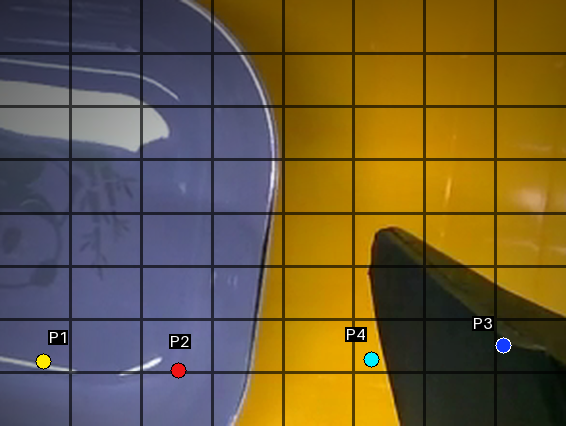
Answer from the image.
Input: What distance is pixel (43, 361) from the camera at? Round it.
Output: 23 centimetres.
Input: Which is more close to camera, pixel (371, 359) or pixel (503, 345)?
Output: Pixel (503, 345).
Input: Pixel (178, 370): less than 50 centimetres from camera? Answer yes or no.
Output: Yes.
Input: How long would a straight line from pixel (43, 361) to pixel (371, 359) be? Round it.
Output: 10 centimetres.
